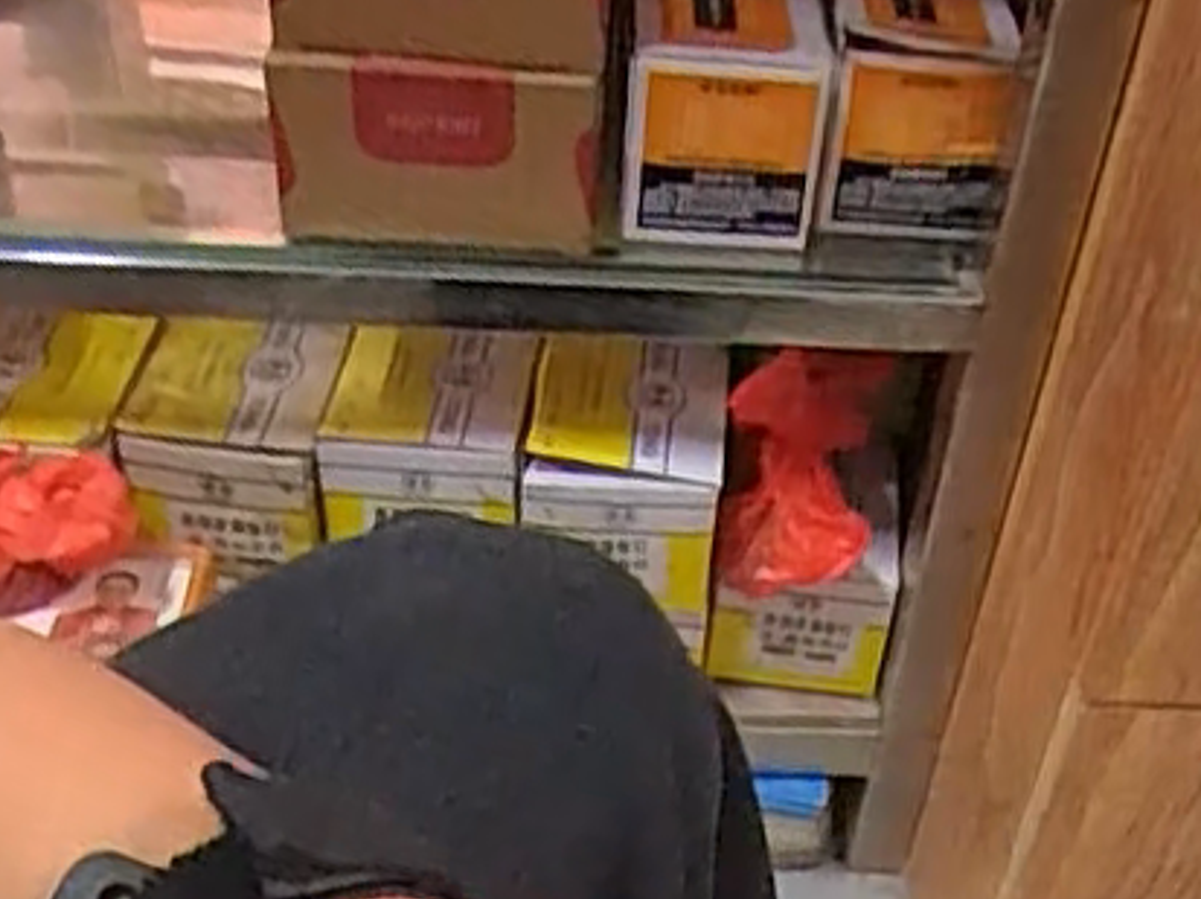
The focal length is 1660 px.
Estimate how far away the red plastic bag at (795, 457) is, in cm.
73.9
